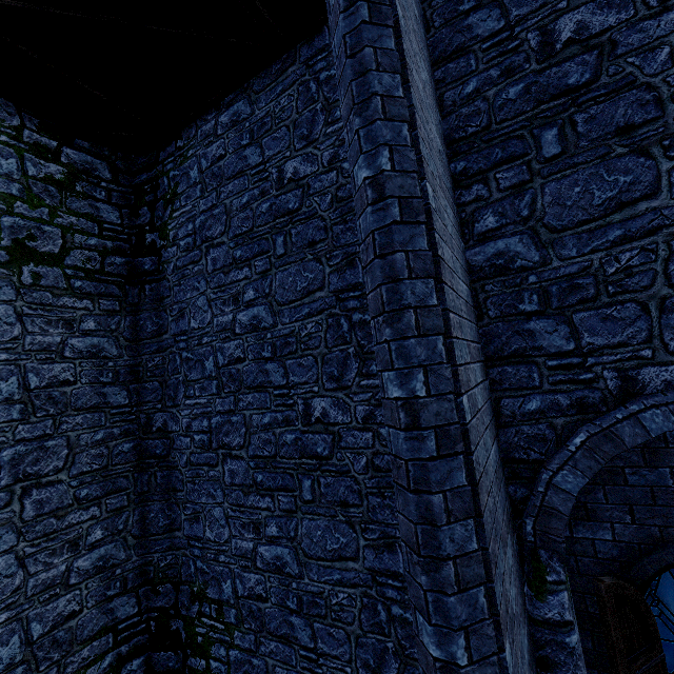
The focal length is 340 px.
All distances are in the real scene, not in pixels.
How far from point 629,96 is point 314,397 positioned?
4.52 m

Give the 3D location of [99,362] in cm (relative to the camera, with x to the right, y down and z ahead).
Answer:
(-423, 46, 600)

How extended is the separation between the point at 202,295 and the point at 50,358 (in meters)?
2.53

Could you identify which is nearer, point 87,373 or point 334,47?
point 334,47

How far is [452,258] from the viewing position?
2.79 meters

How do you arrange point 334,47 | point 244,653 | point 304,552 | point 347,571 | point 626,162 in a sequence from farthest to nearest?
point 244,653 → point 304,552 → point 347,571 → point 626,162 → point 334,47

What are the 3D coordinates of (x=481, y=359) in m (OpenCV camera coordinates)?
(1.45, 0.23, 3.37)

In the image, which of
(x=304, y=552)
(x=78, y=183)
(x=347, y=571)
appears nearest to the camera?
(x=347, y=571)

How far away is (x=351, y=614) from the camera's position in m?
4.21

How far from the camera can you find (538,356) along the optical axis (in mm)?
3334

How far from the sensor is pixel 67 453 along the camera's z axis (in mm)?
5379

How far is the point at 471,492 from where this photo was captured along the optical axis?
6.92 feet

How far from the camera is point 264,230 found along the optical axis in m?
5.23

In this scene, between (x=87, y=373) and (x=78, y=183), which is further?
(x=78, y=183)

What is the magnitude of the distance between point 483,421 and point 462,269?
1449mm

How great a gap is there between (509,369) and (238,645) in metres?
5.66

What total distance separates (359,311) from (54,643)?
21.3ft

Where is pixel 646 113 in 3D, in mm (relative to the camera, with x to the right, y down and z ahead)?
(2764, -2001, 3014)

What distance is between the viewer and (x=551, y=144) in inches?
132

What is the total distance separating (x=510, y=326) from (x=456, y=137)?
224cm

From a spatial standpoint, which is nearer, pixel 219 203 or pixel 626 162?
pixel 626 162

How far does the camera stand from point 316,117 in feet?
15.9

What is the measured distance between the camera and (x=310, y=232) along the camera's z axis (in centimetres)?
479
